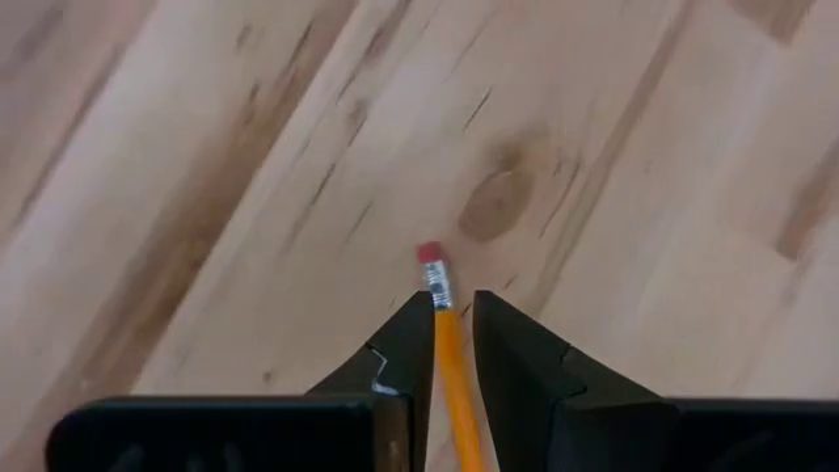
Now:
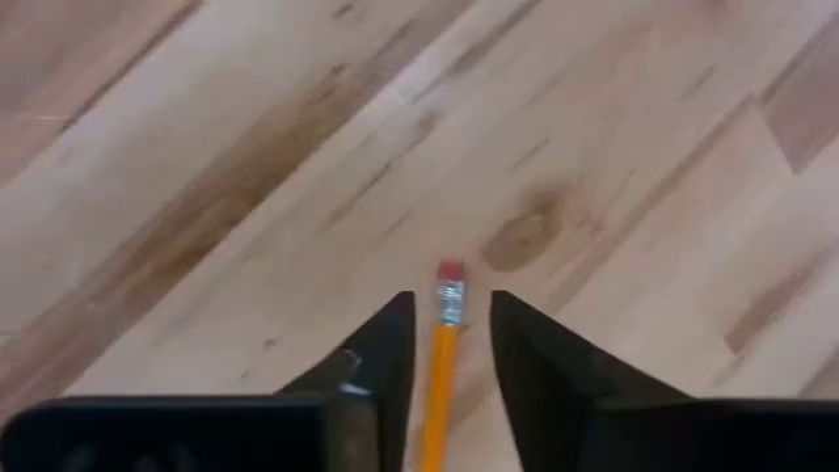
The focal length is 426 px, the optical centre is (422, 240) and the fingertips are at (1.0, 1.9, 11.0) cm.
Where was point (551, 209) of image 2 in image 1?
[517, 162]
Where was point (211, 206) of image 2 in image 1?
[174, 252]
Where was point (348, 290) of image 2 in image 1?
[331, 300]
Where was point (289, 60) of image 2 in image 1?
[206, 99]
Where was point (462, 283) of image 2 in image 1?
[442, 263]
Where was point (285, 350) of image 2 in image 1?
[285, 379]
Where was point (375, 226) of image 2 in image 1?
[338, 228]
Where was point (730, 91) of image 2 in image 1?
out of view
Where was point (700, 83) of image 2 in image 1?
out of view
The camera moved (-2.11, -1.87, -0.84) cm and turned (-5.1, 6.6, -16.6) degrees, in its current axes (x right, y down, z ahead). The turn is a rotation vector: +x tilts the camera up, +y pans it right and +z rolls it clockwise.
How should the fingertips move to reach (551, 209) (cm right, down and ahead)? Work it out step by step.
Same point in image 1: (517, 162)
Lens distortion: small
Corrected for the turn = (517, 162) rotated by (5.1, -6.6, 16.6) degrees = (492, 148)
Parallax in y = 148 - 209 = -61 px
Pixels from centre = 148 - 240 = -92 px
Depth = (focal length * move down - pixels from centre * move ahead) / parallax = (426 * (-1.87) - (-92) * (-0.84)) / (-61) = (-796.62 - 77.28) / (-61) = -873.9 / (-61) = 14.3 cm
Right of the camera = (x - centre x) * depth / focal length = (551 - 422) * 14.3 / 426 = 4.3 cm
Down from the camera = (y - centre y) * depth / focal length = (209 - 240) * 14.3 / 426 = -1.0 cm
Offset = (right, down, depth) - fingertips = (4.3, -1.0, 14.3) - (1.0, 1.9, 11.0) = (3.3, -2.9, 3.3) cm
Between the fingers? no
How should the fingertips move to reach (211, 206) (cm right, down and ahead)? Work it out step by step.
Same point in image 1: (174, 252)
Lens distortion: small
Corrected for the turn = (174, 252) rotated by (5.1, -6.6, 16.6) degrees = (115, 129)
Parallax in x = 115 - 211 = -96 px
Pixels from centre = 115 - 422 = -307 px
Depth = (focal length * move right - pixels from centre * move ahead) / parallax = (426 * (-2.11) - (-307) * (-0.84)) / (-96) = (-898.86 - 257.88) / (-96) = -1156.74 / (-96) = 12.0 cm
Right of the camera = (x - centre x) * depth / focal length = (211 - 422) * 12.0 / 426 = -5.9 cm
Down from the camera = (y - centre y) * depth / focal length = (206 - 240) * 12.0 / 426 = -1.0 cm
Offset = (right, down, depth) - fingertips = (-5.9, -1.0, 12.0) - (1.0, 1.9, 11.0) = (-6.9, -2.9, 1.0) cm
Between the fingers? no
